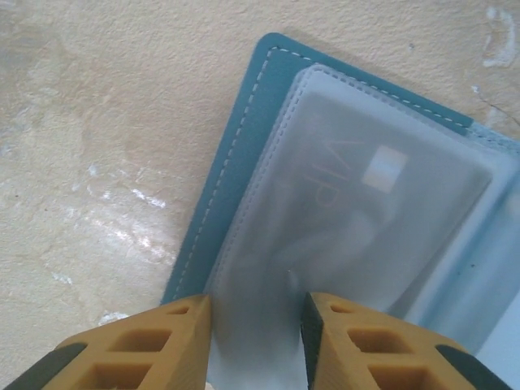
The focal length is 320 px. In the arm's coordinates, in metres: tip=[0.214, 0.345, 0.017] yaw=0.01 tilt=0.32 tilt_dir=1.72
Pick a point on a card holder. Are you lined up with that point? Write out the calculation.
Card holder: at (236, 154)
Spot straight below the gripper: (260, 308)
Offset right in the image ≈ -0.007 m
Offset up in the image ≈ 0.045 m
Image right, in the arm's axes = (cos(yaw), sin(yaw)) = (cos(0.01), sin(0.01)) = (1.000, 0.010)
Image up, in the arm's axes = (-sin(yaw), cos(yaw)) = (-0.010, 1.000)
Move = offset right · image right + offset up · image up = -0.007 · (1.000, 0.010) + 0.045 · (-0.010, 1.000) = (-0.007, 0.045) m
Target = tip + move = (0.214, 0.345) + (-0.007, 0.045) = (0.207, 0.390) m
Length of the move = √((-0.007)² + 0.045²) = 0.046 m
Lined up (within 0.02 m)? 0.046 ≥ 0.02, so no
